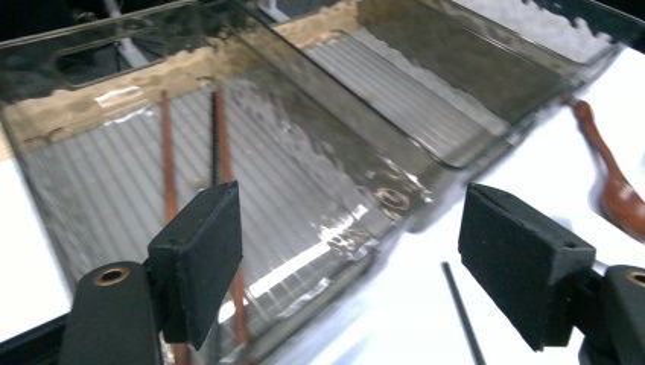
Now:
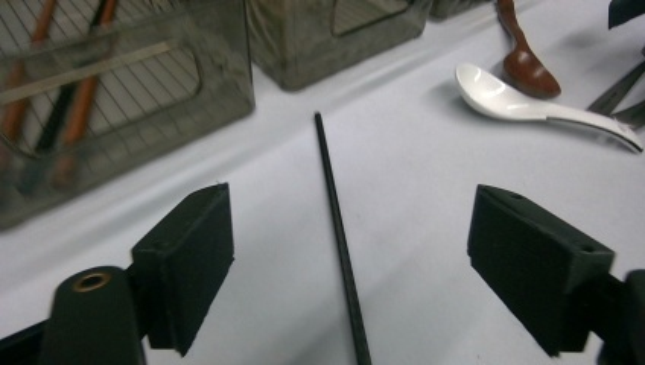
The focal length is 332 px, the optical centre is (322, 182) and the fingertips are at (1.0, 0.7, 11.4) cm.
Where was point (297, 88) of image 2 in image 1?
[422, 228]
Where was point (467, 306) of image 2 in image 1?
out of view
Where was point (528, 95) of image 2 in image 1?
[637, 240]
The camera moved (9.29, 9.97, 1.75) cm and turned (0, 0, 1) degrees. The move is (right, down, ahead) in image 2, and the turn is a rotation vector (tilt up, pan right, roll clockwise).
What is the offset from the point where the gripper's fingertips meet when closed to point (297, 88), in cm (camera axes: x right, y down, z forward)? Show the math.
Same point in image 1: (422, 228)
Lens distortion: small
With the camera's turn undone = (422, 228) rotated by (0, 0, -1) degrees = (423, 226)
Parallax in y = 226 - 88 = 138 px
Pixels from centre = 226 - 182 = 44 px
Depth = (focal length * move down - pixels from centre * move ahead) / parallax = (332 * 9.97 - 44 * 1.75) / 138 = (3310.04 - 77) / 138 = 3233.04 / 138 = 23.4 cm
Right of the camera = (x - centre x) * depth / focal length = (297 - 322) * 23.4 / 332 = -1.8 cm
Down from the camera = (y - centre y) * depth / focal length = (88 - 182) * 23.4 / 332 = -6.6 cm
From the fingertips = (right, down, depth) - fingertips = (-1.8, -6.6, 23.4) - (1.0, 0.7, 11.4) = (-2.8, -7.3, 12.0) cm
Would closing now pinch that exact spot? no
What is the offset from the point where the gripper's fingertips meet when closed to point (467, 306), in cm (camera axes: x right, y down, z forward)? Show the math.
Same point in image 1: out of view, so can't triangulate
Estimated depth: about 15.2 cm
Right of the camera = (x - centre x) * depth / focal length = (467 - 322) * 15.2 / 332 = 6.6 cm
Down from the camera = (y - centre y) * depth / focal length = (306 - 182) * 15.2 / 332 = 5.7 cm
From the fingertips = (right, down, depth) - fingertips = (6.6, 5.7, 15.2) - (1.0, 0.7, 11.4) = (5.6, 5.0, 3.8) cm
Would closing now pinch that exact spot? no
